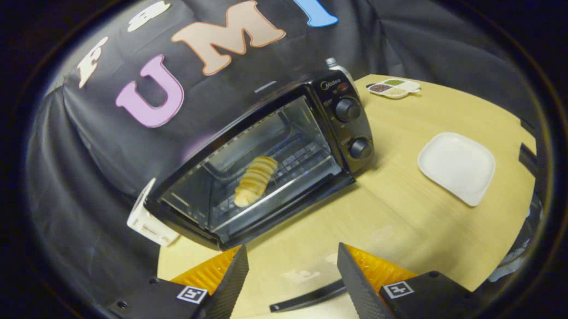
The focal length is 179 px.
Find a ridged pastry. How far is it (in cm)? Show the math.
Position in the image: (254, 182)
Endpoints: (242, 175), (266, 188)
Span in the image = sqrt((266 - 242)**2 + (188 - 175)**2) = 27 px
True span ~ 4.1 cm
Distance = focal length * true span / span in the image = 179 * 4.1 / 27 = 27.2 cm
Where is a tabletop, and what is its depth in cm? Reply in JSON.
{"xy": [403, 217], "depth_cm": 21.5}
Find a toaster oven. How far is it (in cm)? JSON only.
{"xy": [266, 162], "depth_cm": 28.5}
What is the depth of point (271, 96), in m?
0.20
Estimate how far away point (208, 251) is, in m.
0.34
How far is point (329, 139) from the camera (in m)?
0.24
